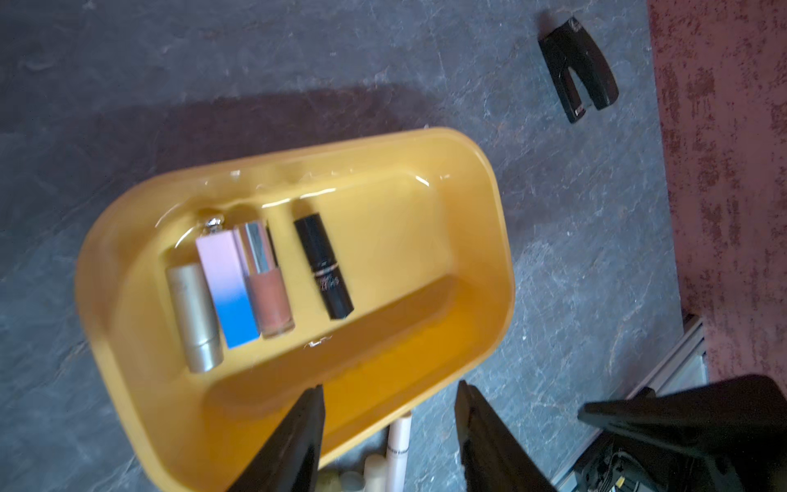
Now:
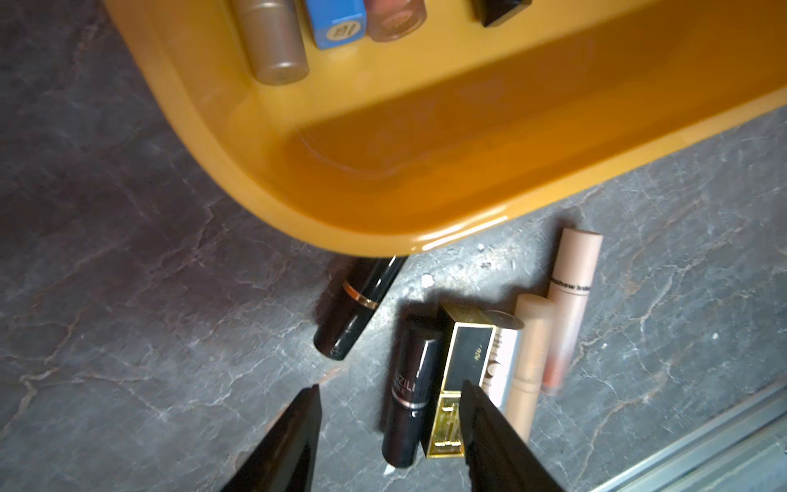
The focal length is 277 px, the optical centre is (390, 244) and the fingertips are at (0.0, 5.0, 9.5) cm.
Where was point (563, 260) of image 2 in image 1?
[391, 433]
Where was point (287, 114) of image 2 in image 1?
[207, 379]
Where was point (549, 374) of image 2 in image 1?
out of view
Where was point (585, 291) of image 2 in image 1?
[403, 454]
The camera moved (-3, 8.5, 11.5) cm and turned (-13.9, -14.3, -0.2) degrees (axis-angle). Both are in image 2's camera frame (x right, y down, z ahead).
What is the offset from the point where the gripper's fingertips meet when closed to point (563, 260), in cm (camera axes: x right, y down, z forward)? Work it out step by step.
Match in image 1: (391, 433)
Lens distortion: small
Without the rotation = (391, 433) rotated by (13.9, 14.3, 0.2) degrees = (457, 351)
Parallax in x = 457 - 563 = -106 px
Pixels from centre = 457 - 390 = 67 px
Depth = (focal length * move right - pixels from centre * move ahead) / parallax = (277 * (-3) - 67 * 11.5) / (-106) = (-831 - 770.5) / (-106) = -1601.5 / (-106) = 15.1 cm
Right of the camera = (x - centre x) * depth / focal length = (563 - 390) * 15.1 / 277 = 9.4 cm
Down from the camera = (y - centre y) * depth / focal length = (260 - 244) * 15.1 / 277 = 0.9 cm
Offset = (right, down, depth) - fingertips = (9.4, 0.9, 15.1) - (0.0, 5.0, 9.5) = (9.4, -4.1, 5.6) cm
Between the fingers? no
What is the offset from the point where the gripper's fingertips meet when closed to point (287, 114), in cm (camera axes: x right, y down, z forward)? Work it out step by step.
Match in image 1: (207, 379)
Lens distortion: small, but non-square pixels can throw off triangulation
Depth ~ 11.2 cm
Right of the camera ~ -4.2 cm
Down from the camera ~ -4.9 cm
Offset = (right, down, depth) - fingertips = (-4.2, -4.9, 11.2) - (0.0, 5.0, 9.5) = (-4.2, -9.9, 1.7) cm
Between the fingers? no
